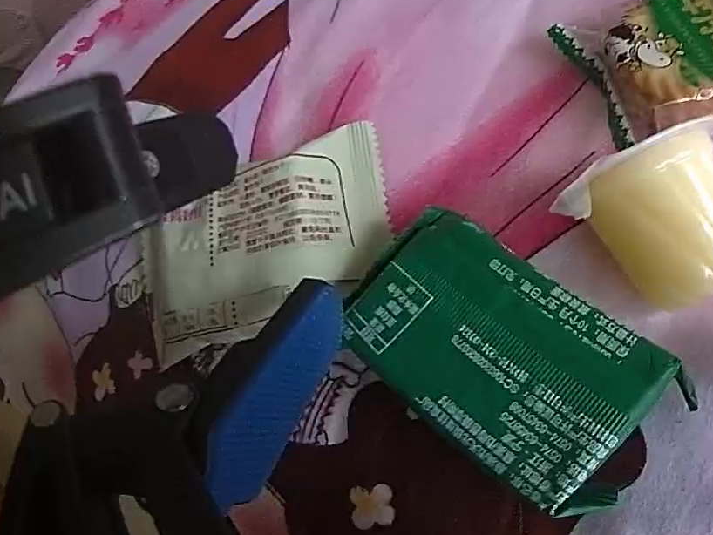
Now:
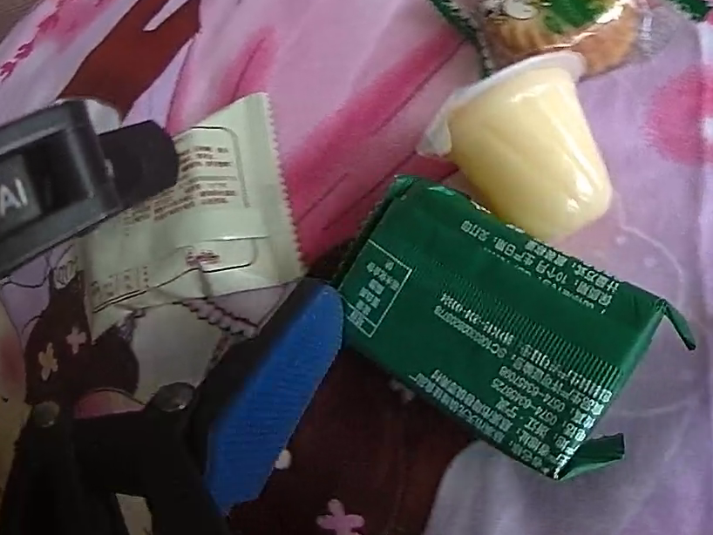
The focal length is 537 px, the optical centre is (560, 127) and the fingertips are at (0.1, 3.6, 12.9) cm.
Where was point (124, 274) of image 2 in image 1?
[208, 307]
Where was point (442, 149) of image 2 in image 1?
[580, 213]
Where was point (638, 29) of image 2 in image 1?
out of view
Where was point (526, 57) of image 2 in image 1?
[668, 113]
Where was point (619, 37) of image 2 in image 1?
out of view
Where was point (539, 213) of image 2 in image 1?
[676, 282]
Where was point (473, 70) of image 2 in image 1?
[600, 115]
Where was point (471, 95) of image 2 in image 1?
[615, 160]
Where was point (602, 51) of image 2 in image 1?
out of view
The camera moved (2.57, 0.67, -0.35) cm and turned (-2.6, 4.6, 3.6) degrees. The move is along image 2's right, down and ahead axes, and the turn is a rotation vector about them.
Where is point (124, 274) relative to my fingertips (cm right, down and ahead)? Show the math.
Match in image 1: (208, 307)
Lens distortion: noticeable, but triangulation still works here
With the camera's turn undone = (208, 307) rotated by (2.6, -4.6, -3.6) degrees = (161, 314)
Shift in y = 314 - 274 = 40 px
Pixels from centre = 314 - 127 = 187 px
Depth = (focal length * move down - pixels from centre * move ahead) / shift = (537 * 0.67 - 187 * (-0.35)) / 40 = (359.79 - (-65.45)) / 40 = 425.24 / 40 = 10.6 cm
Right of the camera ≈ -11.9 cm
Down from the camera ≈ 4.1 cm
Offset = (right, down, depth) - fingertips = (-11.9, 4.1, 10.6) - (0.1, 3.6, 12.9) = (-12.0, 0.5, -2.3) cm
Would closing now pinch that exact spot? no
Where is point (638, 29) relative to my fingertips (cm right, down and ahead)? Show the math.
Match in image 1: out of view, so can't triangulate
Estimated depth ≈ 16.3 cm
Right of the camera = (x - centre x) * depth / focal length = (638 - 560) * 16.3 / 537 = 2.4 cm
Down from the camera = (y - centre y) * depth / focal length = (29 - 127) * 16.3 / 537 = -3.0 cm
Offset = (right, down, depth) - fingertips = (2.4, -3.0, 16.3) - (0.1, 3.6, 12.9) = (2.3, -6.6, 3.4) cm
Would closing now pinch that exact spot? no
